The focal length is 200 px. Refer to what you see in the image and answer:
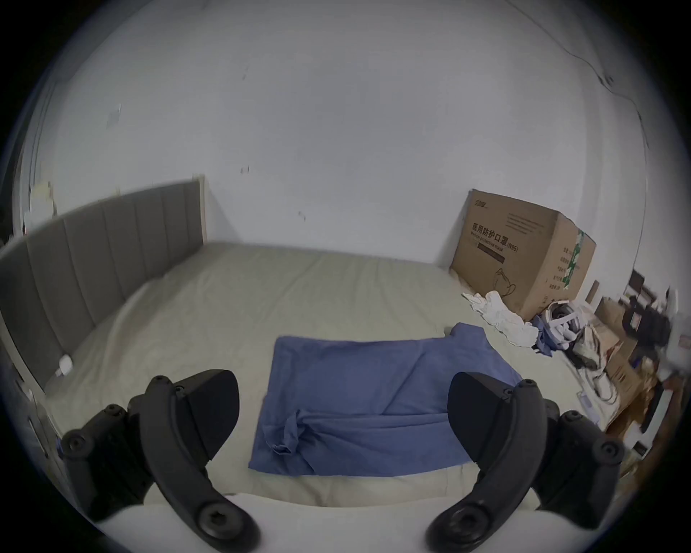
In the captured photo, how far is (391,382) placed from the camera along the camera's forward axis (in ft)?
1.32

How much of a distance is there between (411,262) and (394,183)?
1.456 ft

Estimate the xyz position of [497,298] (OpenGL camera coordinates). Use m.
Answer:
(0.643, -0.090, -0.710)

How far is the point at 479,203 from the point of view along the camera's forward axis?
913 mm

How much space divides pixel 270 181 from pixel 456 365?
1107 mm

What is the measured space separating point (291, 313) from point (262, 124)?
3.113 ft

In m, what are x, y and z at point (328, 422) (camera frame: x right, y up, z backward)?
(-0.030, -0.257, -0.304)

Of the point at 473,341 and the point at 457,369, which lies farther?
the point at 473,341

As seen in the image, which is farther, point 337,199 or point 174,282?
point 337,199

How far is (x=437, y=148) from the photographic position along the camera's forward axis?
2.897 ft

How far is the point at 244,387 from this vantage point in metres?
0.34

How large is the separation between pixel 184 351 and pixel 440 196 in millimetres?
1278

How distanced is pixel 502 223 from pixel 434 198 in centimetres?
40.2

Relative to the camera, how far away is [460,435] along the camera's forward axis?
63 millimetres

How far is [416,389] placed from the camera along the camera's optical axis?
389 millimetres

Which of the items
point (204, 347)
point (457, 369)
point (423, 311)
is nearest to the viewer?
point (204, 347)

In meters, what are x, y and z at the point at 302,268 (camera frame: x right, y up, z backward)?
(-0.184, 0.039, -0.852)

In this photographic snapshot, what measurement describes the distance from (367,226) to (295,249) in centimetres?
40.1

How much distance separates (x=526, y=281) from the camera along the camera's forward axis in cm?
59.9

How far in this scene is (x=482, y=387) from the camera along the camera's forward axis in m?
0.06

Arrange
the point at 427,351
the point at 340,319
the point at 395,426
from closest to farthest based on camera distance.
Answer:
the point at 395,426 < the point at 427,351 < the point at 340,319

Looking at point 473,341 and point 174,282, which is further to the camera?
point 174,282

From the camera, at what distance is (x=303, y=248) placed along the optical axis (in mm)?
1077
